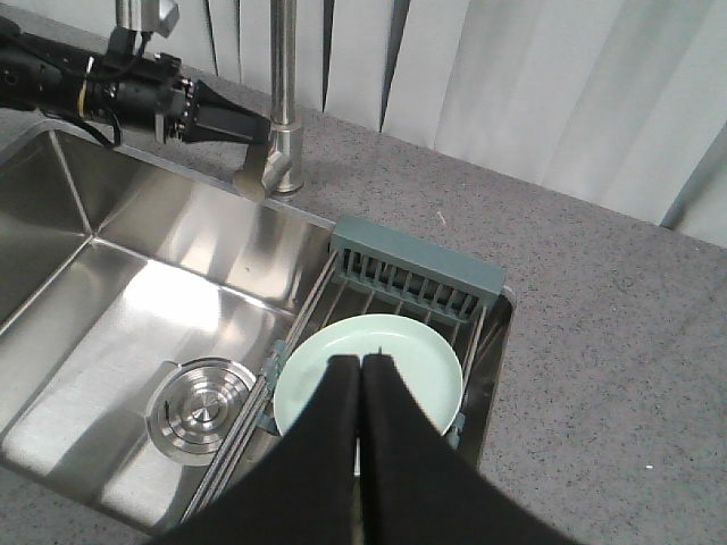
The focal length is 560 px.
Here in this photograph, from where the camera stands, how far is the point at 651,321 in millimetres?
589

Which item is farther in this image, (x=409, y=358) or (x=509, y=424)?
(x=409, y=358)

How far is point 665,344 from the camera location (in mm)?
572

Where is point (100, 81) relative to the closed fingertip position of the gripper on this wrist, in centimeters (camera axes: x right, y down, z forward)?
(-20.0, -16.5, 30.8)

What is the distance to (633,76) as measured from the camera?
57.6cm

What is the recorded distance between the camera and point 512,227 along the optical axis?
0.651 metres

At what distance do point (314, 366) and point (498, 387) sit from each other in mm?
185

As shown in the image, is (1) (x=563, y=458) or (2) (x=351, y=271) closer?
(1) (x=563, y=458)

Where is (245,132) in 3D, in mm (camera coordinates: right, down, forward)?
(-105, -111, 494)

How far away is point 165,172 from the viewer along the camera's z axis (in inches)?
25.96

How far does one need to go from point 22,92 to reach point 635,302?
1.956 ft

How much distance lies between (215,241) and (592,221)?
0.464 meters

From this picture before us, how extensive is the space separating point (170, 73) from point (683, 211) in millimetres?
575

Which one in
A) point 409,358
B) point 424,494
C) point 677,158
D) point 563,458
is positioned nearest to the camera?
point 424,494

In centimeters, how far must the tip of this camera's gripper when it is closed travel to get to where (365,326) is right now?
47.9

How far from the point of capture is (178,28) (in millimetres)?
729

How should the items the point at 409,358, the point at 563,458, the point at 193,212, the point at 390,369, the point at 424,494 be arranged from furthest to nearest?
the point at 193,212 → the point at 409,358 → the point at 563,458 → the point at 390,369 → the point at 424,494

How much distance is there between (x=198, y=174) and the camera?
650mm

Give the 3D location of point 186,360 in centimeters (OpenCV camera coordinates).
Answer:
(-22.8, 13.1, 72.3)

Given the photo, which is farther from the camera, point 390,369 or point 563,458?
point 563,458

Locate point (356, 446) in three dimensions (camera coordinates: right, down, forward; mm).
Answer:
(-1, 29, 87)

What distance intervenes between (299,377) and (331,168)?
0.255 meters

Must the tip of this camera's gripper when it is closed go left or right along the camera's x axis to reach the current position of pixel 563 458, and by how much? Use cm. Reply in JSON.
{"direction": "right", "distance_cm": 16.9}

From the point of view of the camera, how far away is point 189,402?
0.692 m

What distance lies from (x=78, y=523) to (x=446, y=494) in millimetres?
437

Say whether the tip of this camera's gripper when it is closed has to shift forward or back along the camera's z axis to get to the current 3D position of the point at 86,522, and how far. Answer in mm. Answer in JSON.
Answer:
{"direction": "forward", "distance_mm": 292}

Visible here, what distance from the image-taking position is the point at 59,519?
0.412 metres
